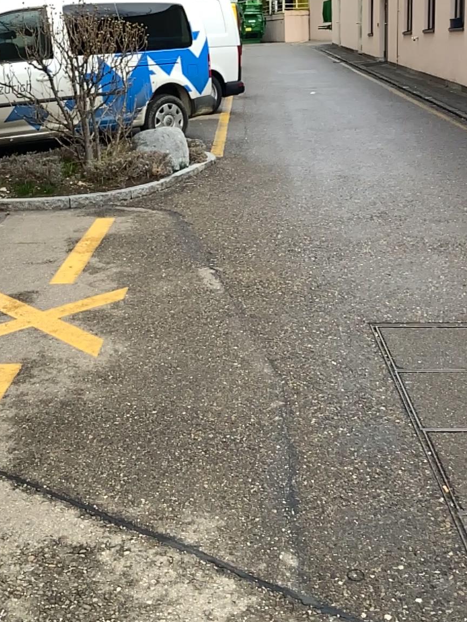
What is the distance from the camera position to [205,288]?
16.2ft

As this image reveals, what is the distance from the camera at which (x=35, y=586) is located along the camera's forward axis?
2437mm

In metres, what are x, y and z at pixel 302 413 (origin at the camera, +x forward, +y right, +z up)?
(3.46, 0.27, -0.40)

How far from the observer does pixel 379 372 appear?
3839mm

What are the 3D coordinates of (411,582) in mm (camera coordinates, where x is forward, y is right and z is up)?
(2463, 491, -746)

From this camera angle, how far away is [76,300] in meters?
4.74

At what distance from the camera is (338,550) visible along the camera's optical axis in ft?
8.55

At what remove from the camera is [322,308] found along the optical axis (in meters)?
4.59

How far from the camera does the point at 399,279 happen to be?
5.00 meters

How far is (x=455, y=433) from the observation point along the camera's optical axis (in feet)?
10.7

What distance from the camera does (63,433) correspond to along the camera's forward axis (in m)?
3.29

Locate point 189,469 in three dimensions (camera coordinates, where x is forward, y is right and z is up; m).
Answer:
(3.04, -0.15, -0.54)
